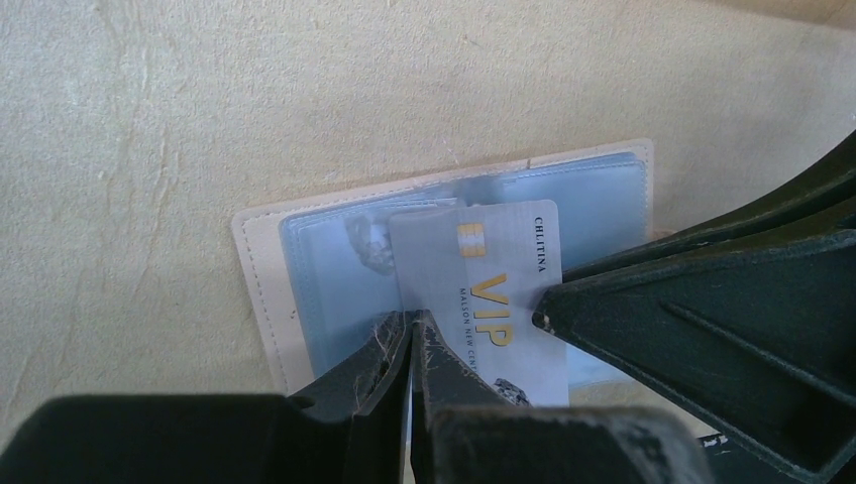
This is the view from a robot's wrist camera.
the white card at pixel column 476, row 254 lateral position vs fingertips:
2 centimeters right
fingers to the white card at pixel column 476, row 254 forward along the gripper's pointing direction:
1 centimeter
